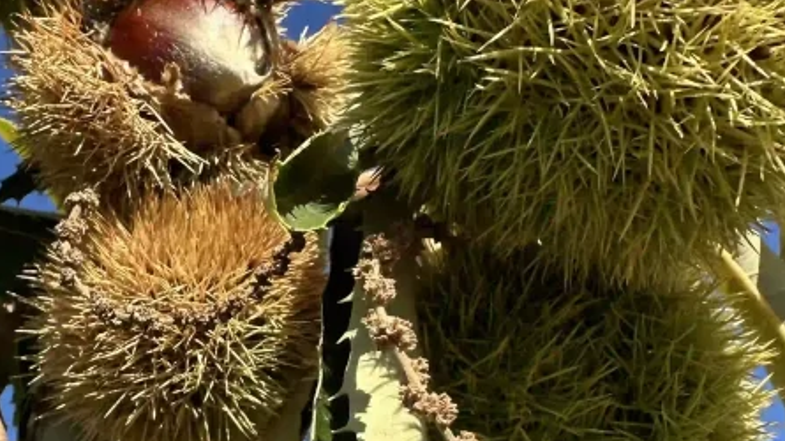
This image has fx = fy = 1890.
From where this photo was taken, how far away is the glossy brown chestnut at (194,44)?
The glossy brown chestnut at (194,44) sits about 0.400 meters away.

